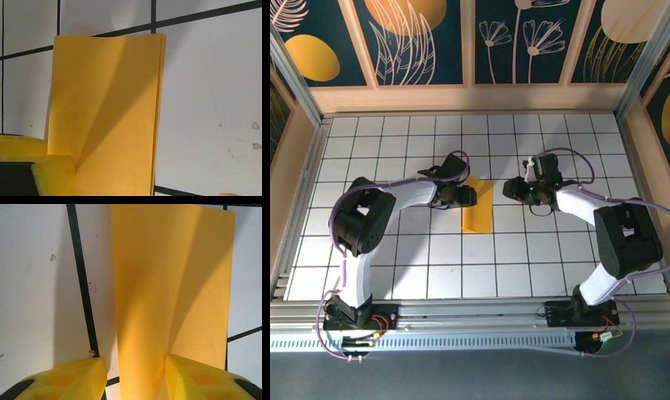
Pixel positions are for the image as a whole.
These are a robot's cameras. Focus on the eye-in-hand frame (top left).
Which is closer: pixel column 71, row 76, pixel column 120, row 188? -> pixel column 120, row 188
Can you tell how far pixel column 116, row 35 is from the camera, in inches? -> 7.4 inches
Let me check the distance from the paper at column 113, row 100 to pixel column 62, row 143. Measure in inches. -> 2.5 inches
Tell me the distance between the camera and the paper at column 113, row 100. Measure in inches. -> 7.4 inches
